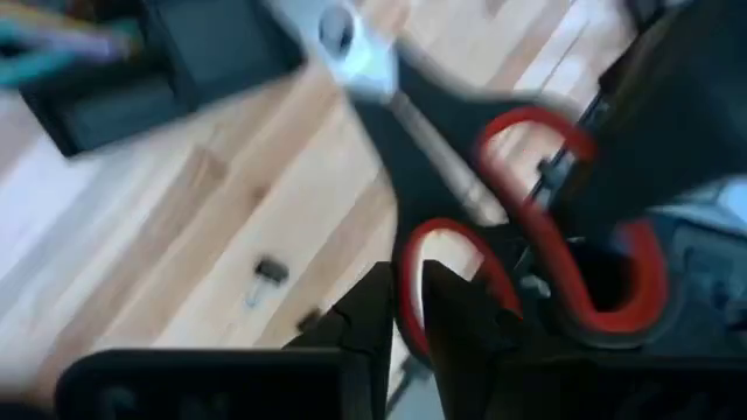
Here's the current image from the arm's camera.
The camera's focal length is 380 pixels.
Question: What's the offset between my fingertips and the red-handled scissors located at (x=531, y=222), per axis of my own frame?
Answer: right by 2.9 cm, up by 2.1 cm, back by 0.8 cm

